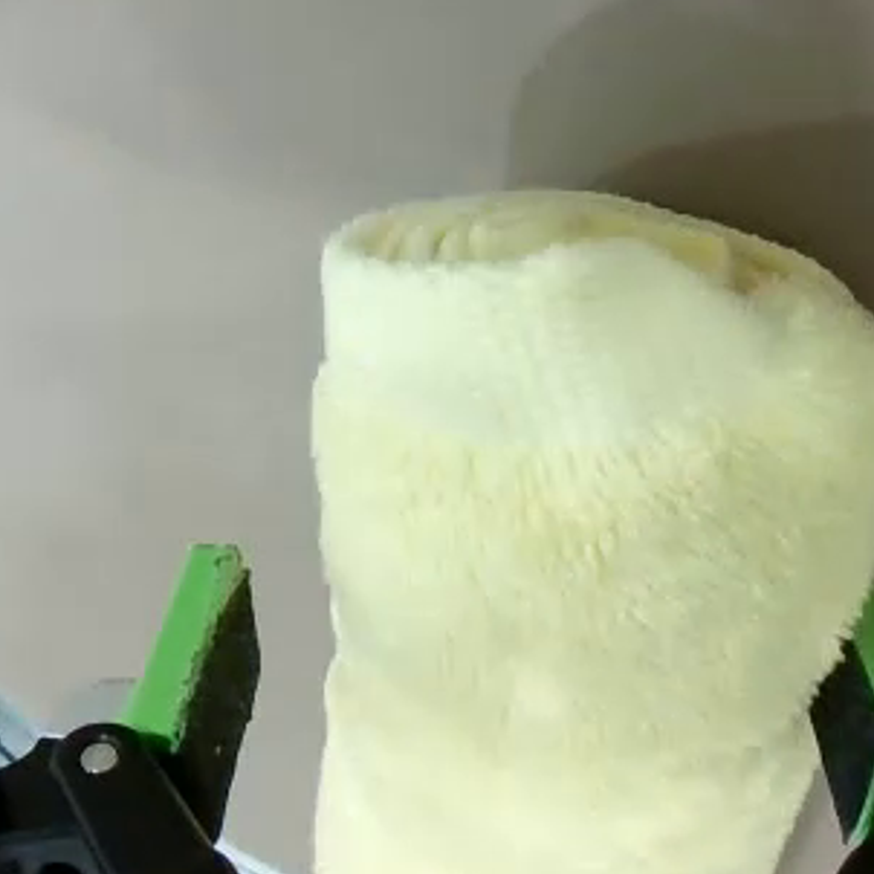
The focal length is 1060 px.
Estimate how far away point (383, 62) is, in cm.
16.7
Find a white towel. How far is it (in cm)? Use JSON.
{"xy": [609, 418], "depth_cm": 10.4}
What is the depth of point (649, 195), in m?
0.16
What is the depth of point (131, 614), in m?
0.25
